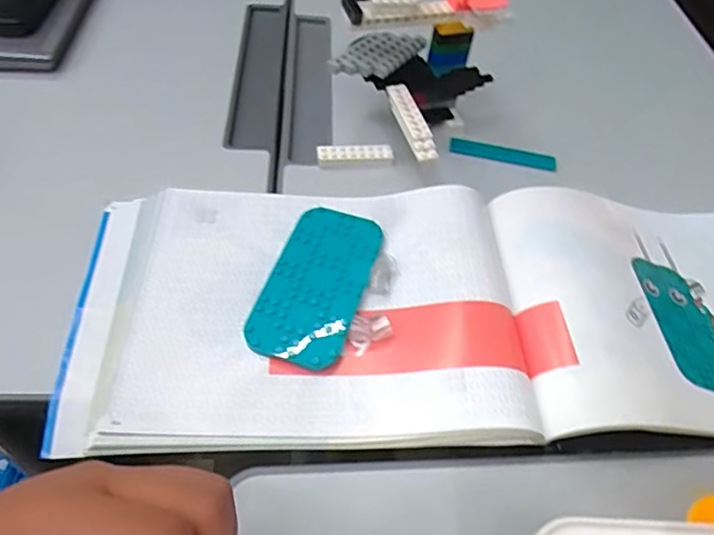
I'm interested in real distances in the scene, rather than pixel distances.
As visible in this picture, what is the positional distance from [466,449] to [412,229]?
15.6 centimetres

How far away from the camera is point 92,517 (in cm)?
18.9

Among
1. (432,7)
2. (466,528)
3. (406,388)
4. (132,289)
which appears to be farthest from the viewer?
(432,7)

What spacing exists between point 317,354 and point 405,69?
0.250 meters

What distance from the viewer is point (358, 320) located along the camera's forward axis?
35.2 cm

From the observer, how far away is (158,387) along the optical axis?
0.323 meters

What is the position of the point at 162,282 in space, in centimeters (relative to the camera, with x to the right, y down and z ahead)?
(-13.0, 1.0, 37.0)

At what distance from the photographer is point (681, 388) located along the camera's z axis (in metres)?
0.343

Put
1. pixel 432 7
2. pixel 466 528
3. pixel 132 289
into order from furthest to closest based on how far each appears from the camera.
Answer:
pixel 432 7, pixel 132 289, pixel 466 528

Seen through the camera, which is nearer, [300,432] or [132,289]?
[300,432]

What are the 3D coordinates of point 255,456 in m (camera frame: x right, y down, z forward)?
(-0.057, 0.106, 0.311)

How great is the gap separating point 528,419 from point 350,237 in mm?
167

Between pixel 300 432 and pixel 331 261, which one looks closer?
pixel 300 432

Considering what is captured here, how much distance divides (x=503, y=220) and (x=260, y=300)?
0.189m

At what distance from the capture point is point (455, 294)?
14.30 inches

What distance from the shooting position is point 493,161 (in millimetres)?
489

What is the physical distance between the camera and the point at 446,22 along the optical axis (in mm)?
438

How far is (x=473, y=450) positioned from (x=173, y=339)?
0.193 m

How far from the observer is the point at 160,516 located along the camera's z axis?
19.3 centimetres

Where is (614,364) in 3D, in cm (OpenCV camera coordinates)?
(16.1, 6.0, 34.7)

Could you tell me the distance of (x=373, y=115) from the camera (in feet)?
1.682

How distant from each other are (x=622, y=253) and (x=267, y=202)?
263mm
